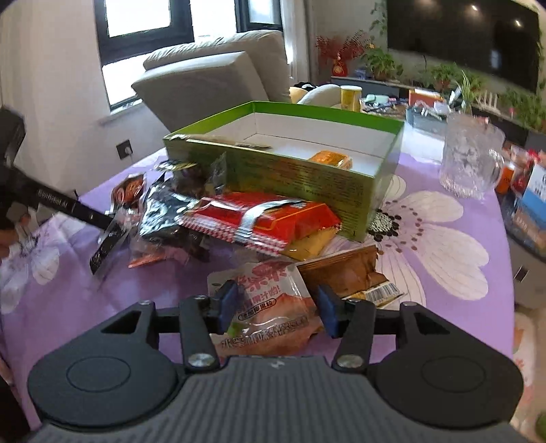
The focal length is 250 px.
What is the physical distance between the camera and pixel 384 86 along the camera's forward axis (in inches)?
75.83

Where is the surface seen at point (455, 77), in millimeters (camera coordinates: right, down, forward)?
(1602, -1333, 1551)

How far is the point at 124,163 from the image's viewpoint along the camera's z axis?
45.65 inches

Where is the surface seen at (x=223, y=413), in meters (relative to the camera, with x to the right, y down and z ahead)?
(-0.010, 0.036, 0.039)

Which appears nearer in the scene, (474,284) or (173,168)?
(474,284)

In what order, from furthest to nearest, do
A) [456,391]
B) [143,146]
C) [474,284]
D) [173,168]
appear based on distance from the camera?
[143,146] > [173,168] > [474,284] > [456,391]

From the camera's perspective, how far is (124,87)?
1.090 m

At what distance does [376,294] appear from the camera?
0.161 meters

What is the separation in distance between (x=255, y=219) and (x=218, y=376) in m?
0.118

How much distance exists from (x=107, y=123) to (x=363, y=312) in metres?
1.369

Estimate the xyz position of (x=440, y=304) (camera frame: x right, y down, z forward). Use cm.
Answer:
(13.2, 6.3, 16.7)

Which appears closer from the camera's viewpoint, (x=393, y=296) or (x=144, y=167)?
(x=393, y=296)

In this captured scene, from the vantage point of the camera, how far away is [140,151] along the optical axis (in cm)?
123.0

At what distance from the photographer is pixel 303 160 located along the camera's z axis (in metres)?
0.216

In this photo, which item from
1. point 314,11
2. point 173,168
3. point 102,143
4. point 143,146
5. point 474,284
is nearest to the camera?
point 474,284

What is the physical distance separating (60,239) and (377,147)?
495mm

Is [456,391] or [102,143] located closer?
[456,391]

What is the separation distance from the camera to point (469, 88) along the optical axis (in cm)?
78.6

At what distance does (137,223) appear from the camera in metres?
0.234

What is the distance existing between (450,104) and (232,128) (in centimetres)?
111.1

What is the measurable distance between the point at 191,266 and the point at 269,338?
0.401ft

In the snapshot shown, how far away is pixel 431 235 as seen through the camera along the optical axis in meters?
0.230

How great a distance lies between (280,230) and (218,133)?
30.1cm
